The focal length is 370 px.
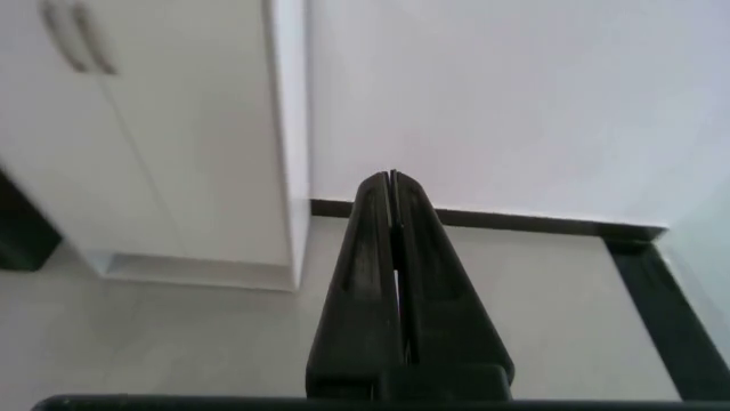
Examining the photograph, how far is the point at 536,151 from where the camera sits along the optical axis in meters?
1.025

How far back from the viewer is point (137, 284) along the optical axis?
1072 mm

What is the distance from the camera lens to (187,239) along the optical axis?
35.44 inches

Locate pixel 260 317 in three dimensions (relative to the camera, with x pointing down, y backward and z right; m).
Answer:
(0.316, -1.044, -0.278)

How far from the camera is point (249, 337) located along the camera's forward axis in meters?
1.011

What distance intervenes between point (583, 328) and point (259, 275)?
3.103 ft

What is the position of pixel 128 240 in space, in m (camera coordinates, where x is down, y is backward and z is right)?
(0.088, -0.916, -0.567)

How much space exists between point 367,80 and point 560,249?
0.839 m

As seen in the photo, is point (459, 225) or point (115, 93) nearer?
point (115, 93)

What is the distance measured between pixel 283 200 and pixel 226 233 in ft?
0.668

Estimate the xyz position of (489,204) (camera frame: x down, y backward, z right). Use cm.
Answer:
(0.2, -120.7, 41.6)

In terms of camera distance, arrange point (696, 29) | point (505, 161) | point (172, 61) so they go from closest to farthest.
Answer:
point (172, 61), point (696, 29), point (505, 161)

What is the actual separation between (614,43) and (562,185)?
438 millimetres

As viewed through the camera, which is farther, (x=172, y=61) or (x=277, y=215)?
(x=277, y=215)

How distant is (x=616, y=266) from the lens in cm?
119.6

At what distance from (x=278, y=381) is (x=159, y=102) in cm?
71.8

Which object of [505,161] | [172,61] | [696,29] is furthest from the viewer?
[505,161]

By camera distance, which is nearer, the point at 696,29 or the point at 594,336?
the point at 696,29

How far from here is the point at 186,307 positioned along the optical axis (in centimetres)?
104.3

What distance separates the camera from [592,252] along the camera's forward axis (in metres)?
1.218

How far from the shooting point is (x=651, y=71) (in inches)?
32.93

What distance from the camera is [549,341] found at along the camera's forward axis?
104.2 centimetres

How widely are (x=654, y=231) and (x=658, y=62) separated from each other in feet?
2.258
